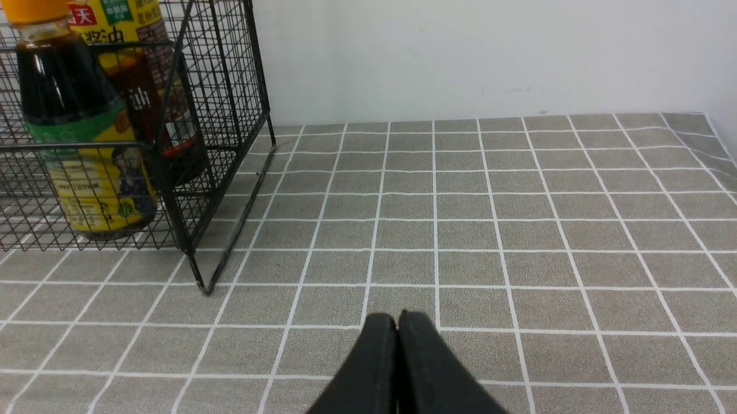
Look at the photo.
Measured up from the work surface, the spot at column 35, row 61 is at 16 centimeters.
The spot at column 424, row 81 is 4 centimeters above the work surface.
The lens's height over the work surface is 25 centimeters.
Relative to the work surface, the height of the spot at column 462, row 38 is 9 centimeters.
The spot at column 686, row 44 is 7 centimeters above the work surface.
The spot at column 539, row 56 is 7 centimeters above the work surface.
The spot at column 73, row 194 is 8 centimeters above the work surface.
